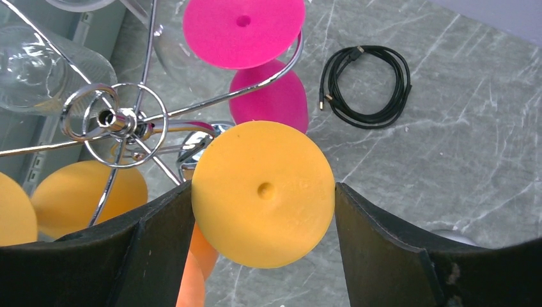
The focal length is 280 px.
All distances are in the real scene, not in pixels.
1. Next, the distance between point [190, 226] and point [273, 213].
0.042 m
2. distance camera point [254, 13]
0.173 m
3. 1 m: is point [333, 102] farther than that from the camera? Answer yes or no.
no
